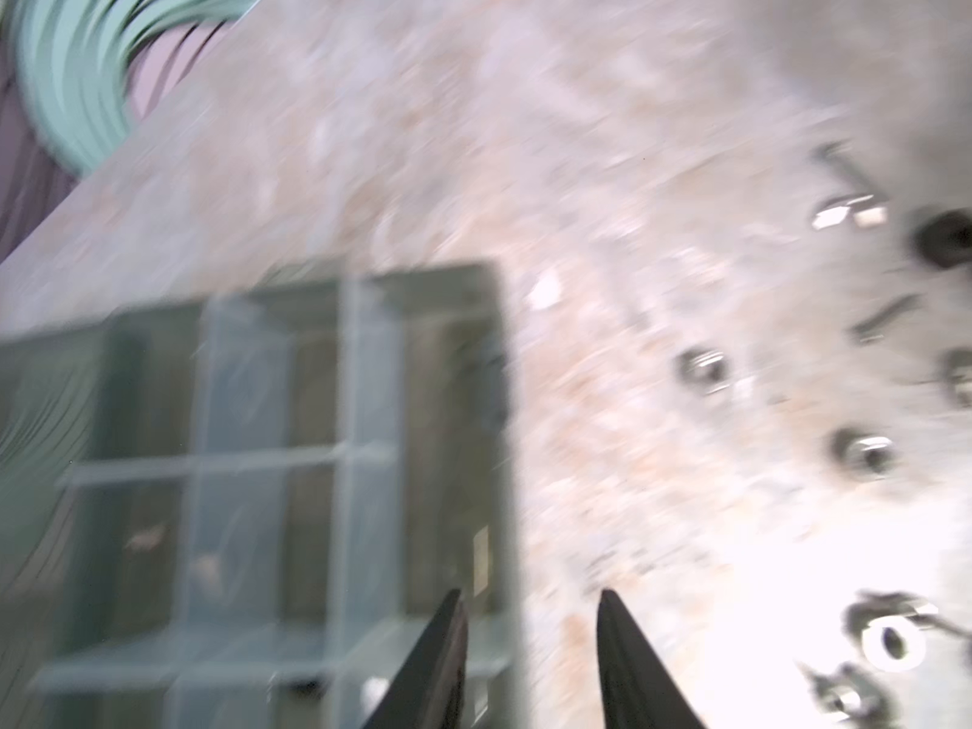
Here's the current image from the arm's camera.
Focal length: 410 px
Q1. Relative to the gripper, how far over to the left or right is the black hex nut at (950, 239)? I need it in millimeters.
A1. Right by 204 mm

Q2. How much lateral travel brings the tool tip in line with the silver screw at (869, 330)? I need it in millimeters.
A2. Right by 163 mm

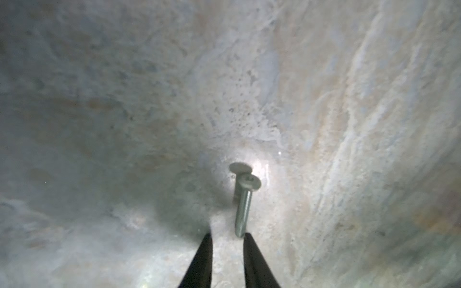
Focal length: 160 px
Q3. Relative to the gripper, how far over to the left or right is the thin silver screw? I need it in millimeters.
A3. Right by 10 mm

